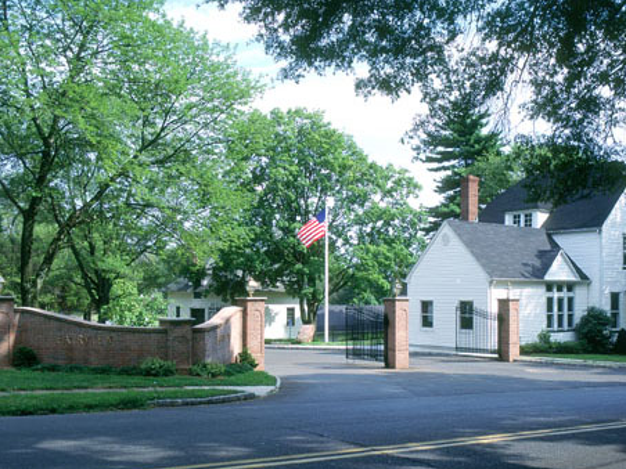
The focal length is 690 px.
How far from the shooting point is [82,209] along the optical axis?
25.8 metres

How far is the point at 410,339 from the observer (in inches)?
1403

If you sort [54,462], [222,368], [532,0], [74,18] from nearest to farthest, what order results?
[54,462]
[532,0]
[222,368]
[74,18]

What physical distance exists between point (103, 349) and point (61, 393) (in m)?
4.45

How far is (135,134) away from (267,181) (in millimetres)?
17088

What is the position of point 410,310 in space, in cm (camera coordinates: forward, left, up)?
(3606, -510, -398)

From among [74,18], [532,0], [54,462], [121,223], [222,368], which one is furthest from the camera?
[121,223]

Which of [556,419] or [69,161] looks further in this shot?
[69,161]

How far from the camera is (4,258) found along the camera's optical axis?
48463 millimetres

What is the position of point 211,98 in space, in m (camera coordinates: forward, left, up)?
(27.17, 3.94, 5.27)

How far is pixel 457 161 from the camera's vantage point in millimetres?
61769

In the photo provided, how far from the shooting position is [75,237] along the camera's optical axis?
34530 mm

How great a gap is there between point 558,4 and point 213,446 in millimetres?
8748

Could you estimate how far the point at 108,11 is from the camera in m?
22.6

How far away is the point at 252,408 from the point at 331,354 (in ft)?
57.9

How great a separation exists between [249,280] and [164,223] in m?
19.2

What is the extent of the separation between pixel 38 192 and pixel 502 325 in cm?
1792

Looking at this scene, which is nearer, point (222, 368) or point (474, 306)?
point (222, 368)

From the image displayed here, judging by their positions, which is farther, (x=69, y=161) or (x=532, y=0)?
(x=69, y=161)

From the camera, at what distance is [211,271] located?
4713 cm

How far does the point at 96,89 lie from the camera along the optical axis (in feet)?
74.1

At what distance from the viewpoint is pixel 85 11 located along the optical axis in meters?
22.5

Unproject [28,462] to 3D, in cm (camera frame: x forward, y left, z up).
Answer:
(804, 322, -259)
